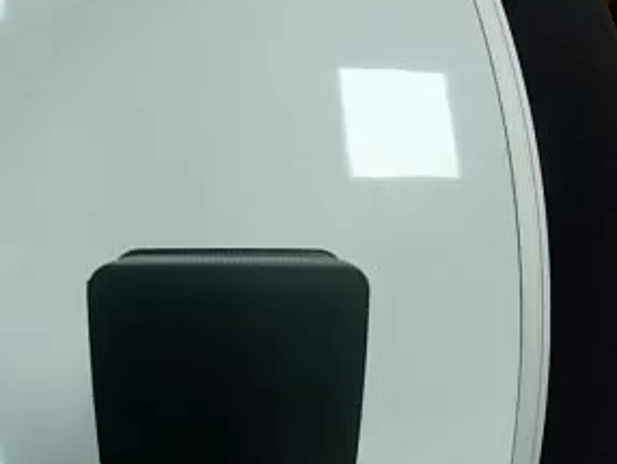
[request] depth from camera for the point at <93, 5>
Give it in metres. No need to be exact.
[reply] I'd estimate 0.20 metres.
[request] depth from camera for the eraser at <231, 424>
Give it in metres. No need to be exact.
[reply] I'd estimate 0.07 metres.
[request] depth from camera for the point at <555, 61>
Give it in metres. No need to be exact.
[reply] I'd estimate 0.22 metres.
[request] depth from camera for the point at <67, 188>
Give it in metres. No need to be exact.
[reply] I'd estimate 0.18 metres.
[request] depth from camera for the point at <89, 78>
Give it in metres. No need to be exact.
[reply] I'd estimate 0.19 metres.
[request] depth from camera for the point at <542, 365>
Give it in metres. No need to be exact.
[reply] I'd estimate 0.19 metres.
